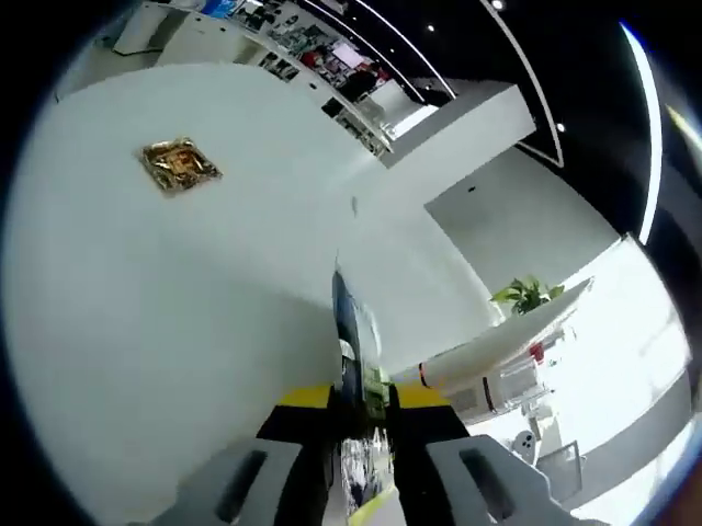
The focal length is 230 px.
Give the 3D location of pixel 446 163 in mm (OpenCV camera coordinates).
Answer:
(945, -1262, 2226)

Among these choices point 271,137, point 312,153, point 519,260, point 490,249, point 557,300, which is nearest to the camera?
point 557,300

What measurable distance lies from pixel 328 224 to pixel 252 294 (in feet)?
0.472

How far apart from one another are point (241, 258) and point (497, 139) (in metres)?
2.882

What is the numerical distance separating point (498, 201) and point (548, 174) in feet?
3.008

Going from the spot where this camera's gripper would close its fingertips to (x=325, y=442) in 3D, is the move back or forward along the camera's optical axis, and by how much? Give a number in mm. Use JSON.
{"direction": "back", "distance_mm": 56}

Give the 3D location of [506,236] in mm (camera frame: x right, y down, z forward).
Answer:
(1709, -490, 2331)

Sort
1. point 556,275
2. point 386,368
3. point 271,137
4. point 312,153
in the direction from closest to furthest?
point 386,368 < point 271,137 < point 312,153 < point 556,275

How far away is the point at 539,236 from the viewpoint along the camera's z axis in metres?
2.036

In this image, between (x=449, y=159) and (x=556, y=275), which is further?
(x=449, y=159)

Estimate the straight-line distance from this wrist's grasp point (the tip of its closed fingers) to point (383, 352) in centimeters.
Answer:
8.7

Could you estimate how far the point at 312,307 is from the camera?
0.171 m

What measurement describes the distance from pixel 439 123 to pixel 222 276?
2690 millimetres

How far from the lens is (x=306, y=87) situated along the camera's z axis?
1.440 metres

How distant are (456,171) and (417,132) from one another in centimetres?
64.1

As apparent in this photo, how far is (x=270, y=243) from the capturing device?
0.171 m

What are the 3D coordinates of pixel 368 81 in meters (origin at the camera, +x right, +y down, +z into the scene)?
(0.102, -3.205, 2.779)

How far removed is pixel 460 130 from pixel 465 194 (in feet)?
3.788

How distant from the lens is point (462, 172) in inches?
90.85

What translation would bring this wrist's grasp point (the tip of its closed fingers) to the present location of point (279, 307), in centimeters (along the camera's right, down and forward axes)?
(-5.3, -3.0, 2.4)

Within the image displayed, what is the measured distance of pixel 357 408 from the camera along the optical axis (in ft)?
0.326

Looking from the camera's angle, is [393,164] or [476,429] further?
[393,164]

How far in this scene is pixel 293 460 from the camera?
0.049 metres

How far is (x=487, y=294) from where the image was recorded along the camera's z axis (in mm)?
1306

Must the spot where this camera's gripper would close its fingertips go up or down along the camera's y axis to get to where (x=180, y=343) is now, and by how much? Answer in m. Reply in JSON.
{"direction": "up", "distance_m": 0.018}

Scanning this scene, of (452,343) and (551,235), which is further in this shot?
(551,235)

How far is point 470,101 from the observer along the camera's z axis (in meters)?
1.804
